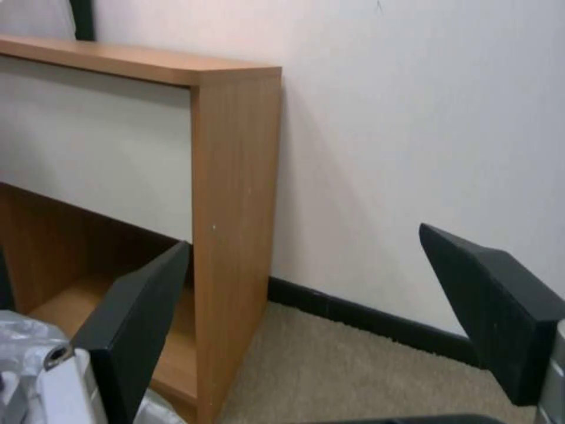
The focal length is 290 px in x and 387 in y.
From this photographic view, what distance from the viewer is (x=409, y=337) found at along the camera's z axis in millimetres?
676

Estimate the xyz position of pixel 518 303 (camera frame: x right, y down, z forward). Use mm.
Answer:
(62, 18, 74)

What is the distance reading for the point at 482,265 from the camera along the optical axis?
0.288ft

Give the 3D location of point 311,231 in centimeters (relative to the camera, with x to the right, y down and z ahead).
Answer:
(6.8, 3.2, 68.4)

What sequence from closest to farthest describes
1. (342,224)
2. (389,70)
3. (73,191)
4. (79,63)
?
(79,63), (73,191), (389,70), (342,224)

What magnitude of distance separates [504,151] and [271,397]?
0.566 metres

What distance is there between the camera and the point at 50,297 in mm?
574

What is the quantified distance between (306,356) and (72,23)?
776 millimetres

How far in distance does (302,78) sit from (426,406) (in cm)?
56.3

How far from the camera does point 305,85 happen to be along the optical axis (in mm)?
599

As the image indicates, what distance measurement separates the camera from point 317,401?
0.562 m

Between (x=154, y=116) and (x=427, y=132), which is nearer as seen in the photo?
(x=154, y=116)

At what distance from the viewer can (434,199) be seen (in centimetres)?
58.6

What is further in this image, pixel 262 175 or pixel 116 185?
pixel 262 175

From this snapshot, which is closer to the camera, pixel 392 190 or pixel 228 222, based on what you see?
pixel 228 222

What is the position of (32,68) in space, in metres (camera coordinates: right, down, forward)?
(-0.326, -0.142, 0.369)

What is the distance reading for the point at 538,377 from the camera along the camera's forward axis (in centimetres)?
7.3

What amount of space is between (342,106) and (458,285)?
52.7 centimetres

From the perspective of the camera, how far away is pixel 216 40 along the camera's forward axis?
0.627 meters

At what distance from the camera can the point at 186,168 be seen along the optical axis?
0.347 m

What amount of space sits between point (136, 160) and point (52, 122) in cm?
13.6

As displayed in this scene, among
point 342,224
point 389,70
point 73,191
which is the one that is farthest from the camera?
point 342,224

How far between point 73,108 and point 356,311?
62.9cm
